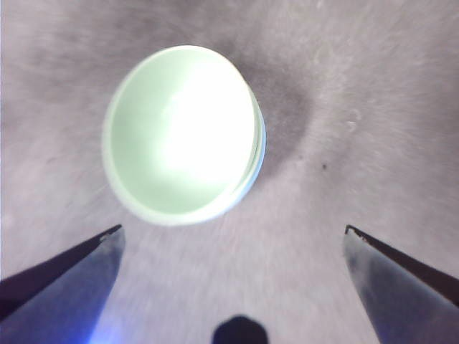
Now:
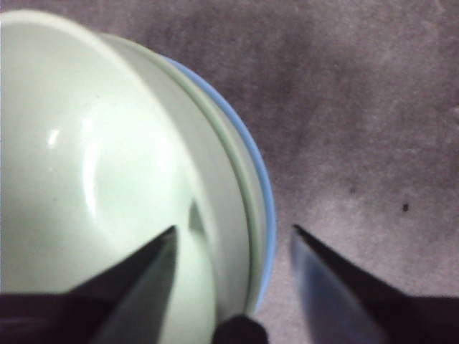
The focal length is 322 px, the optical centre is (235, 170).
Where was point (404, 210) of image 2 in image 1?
[324, 168]
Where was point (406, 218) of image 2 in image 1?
[324, 172]
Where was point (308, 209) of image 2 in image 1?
[278, 165]
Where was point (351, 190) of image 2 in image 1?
[300, 157]
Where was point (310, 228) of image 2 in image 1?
[278, 175]
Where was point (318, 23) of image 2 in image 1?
[292, 78]
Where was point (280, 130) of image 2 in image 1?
[268, 124]
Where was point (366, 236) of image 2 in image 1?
[305, 180]
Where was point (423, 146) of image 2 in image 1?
[334, 138]
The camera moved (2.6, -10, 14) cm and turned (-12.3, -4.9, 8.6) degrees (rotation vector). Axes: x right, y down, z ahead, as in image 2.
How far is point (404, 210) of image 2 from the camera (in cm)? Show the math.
Match in image 1: (324, 168)
Lens distortion: small
Without the rotation = (324, 168) rotated by (12.3, 4.9, -8.6) degrees = (351, 80)
Parallax in y = 80 − 210 = -130 px
Pixels from centre = 80 − 170 = -90 px
Depth = (focal length × move down − pixels from centre × move ahead) / parallax = (322 × (-10) − (-90) × 14) / (-130) = (-3220 − (-1260)) / (-130) = -1960 / (-130) = 15.1 cm
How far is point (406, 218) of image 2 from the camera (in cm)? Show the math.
Match in image 1: (324, 172)
Lens distortion: small
Without the rotation = (324, 172) rotated by (12.3, 4.9, -8.6) degrees = (351, 85)
Parallax in y = 85 − 218 = -133 px
Pixels from centre = 85 − 170 = -85 px
Depth = (focal length × move down − pixels from centre × move ahead) / parallax = (322 × (-10) − (-85) × 14) / (-133) = (-3220 − (-1190)) / (-133) = -2030 / (-133) = 15.3 cm
